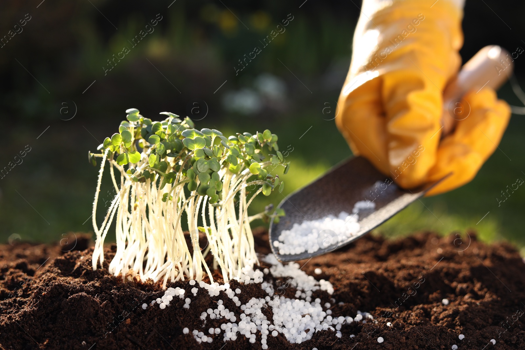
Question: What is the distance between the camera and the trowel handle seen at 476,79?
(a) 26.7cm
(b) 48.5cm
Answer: b

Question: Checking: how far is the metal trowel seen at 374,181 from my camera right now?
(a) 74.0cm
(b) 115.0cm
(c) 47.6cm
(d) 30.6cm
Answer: c

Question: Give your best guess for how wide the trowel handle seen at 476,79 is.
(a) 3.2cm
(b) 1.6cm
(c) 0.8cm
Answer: a

